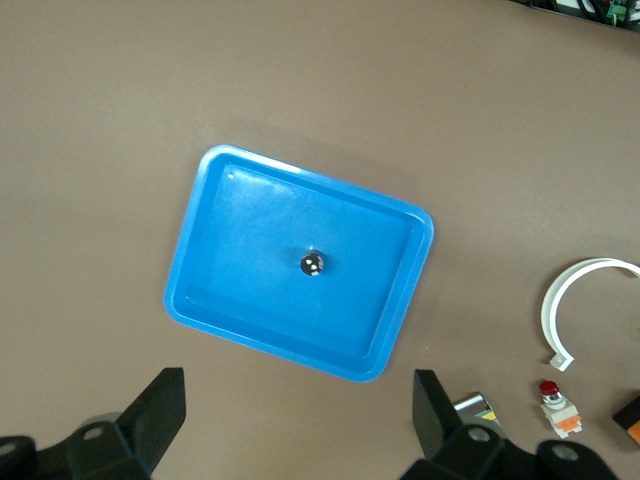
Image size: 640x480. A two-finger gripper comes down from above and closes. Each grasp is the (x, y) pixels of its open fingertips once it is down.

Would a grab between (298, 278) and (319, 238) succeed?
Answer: Yes

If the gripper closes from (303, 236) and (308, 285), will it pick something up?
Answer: Yes

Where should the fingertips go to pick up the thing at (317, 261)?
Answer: [[295, 255], [329, 266]]

